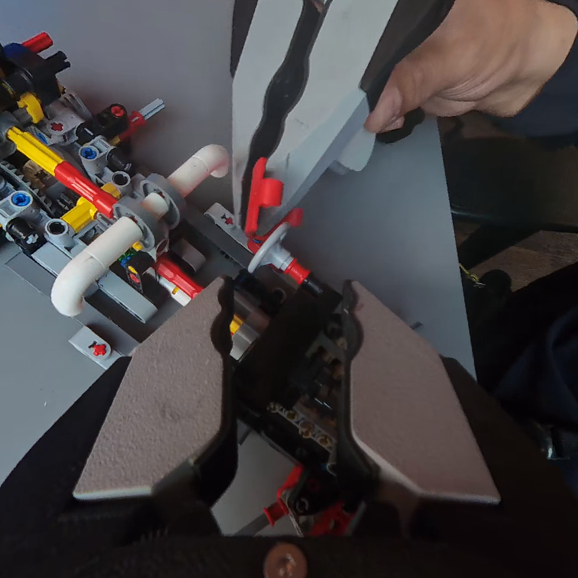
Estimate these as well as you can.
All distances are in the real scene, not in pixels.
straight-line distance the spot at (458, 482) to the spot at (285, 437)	7.4 cm
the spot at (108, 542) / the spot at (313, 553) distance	3.2 cm
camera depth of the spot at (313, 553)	4.9 cm
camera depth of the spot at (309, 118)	14.1 cm
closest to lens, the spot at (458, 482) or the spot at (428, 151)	the spot at (458, 482)
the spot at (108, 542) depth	5.3 cm
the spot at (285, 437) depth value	12.7 cm
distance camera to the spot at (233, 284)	13.4 cm
